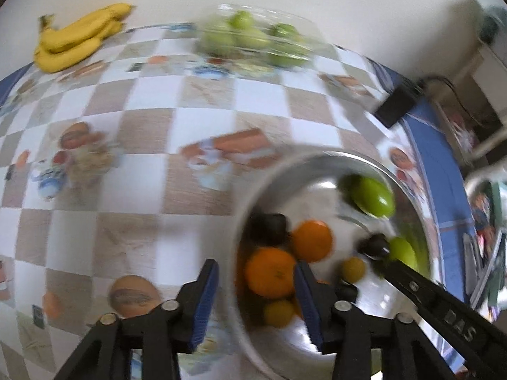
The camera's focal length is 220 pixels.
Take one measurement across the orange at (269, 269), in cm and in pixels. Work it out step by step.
Actual size ~ 3.9 cm
Endpoints: (268, 298), (271, 247)
Size in the image = sqrt((271 - 268)**2 + (298 - 247)**2) = 51 px
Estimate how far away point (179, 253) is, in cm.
17.4
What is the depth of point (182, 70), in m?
0.237
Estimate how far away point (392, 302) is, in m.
0.193
